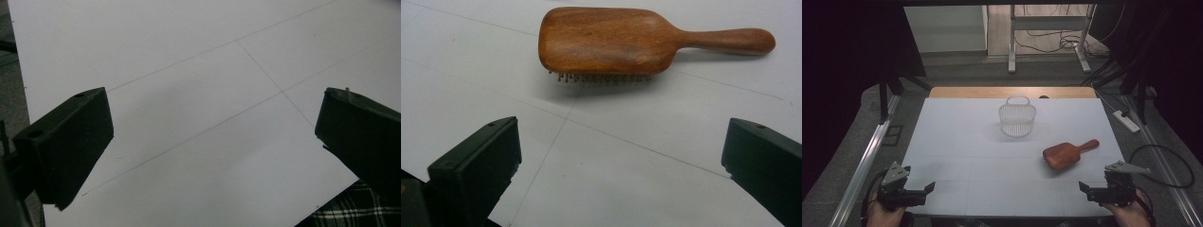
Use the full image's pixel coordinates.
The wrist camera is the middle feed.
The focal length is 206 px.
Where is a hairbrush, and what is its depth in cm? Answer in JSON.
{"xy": [623, 40], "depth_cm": 18.9}
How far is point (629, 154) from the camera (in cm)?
18.9
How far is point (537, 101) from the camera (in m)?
0.22
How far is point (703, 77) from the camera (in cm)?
21.5
